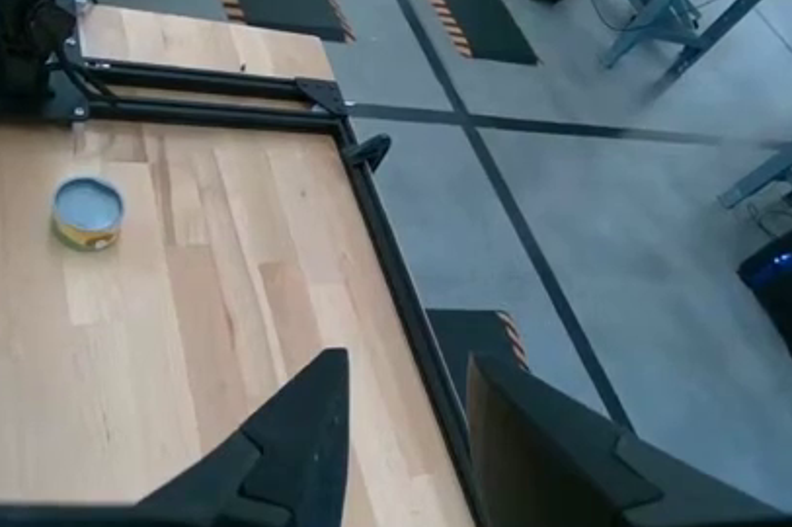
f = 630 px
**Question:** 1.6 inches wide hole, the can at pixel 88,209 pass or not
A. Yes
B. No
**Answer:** B.

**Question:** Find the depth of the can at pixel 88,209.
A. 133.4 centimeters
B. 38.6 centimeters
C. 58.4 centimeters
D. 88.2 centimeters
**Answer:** C.

